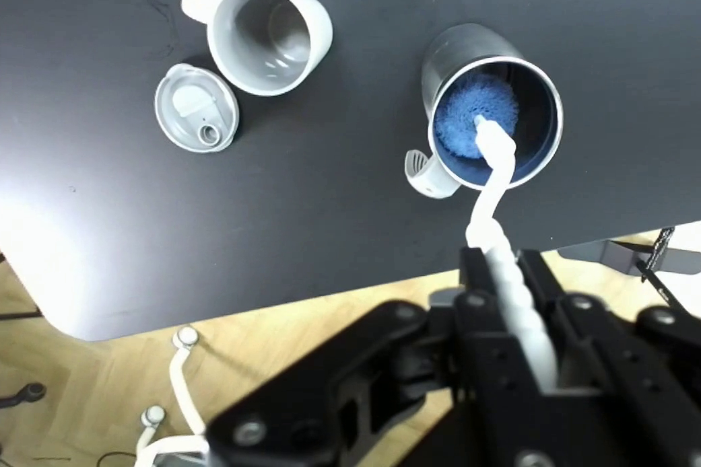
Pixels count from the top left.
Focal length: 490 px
Query: For my lab report, what is the width of the lid in inches?
Result: 3.6 inches
